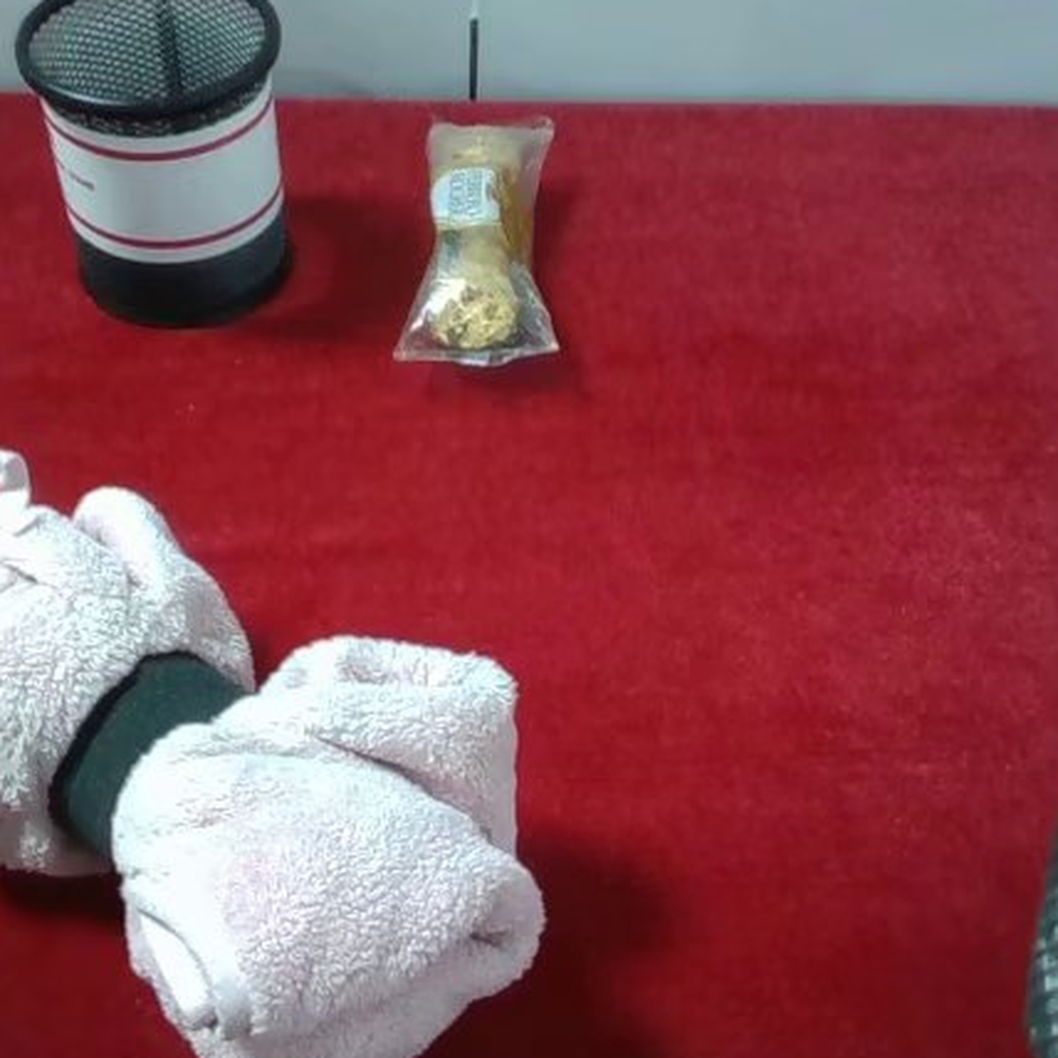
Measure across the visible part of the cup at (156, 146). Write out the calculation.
Physical size: about 7.8 cm
Edges: (54, 150), (279, 142)
Size in pixels = sqrt((279 - 54)^2 + (150 - 142)^2) = 225 px
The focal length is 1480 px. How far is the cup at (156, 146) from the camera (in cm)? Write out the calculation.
Depth = focal length * physical size / size in pixels = 1480 * 7.8 / 225 = 51.3 cm
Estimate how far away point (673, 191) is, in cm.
60.8
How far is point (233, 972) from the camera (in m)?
0.300
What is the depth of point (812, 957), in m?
0.392
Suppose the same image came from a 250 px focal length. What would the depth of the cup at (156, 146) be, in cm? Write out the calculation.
Depth = focal length * physical size / size in pixels = 250 * 7.8 / 225 = 8.7 cm
